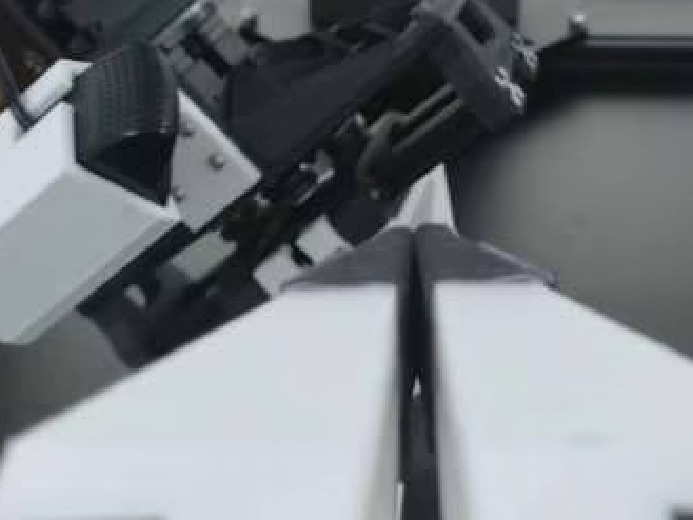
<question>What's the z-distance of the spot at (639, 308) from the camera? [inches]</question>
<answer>22.6 in</answer>
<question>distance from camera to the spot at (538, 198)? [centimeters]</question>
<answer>64.8 cm</answer>
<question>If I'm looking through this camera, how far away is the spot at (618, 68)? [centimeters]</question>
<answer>75.8 cm</answer>
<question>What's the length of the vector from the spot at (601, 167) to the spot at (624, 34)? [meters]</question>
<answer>0.129 m</answer>
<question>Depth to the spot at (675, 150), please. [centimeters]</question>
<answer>68.2 cm</answer>
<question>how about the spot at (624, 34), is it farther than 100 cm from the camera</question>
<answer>no</answer>
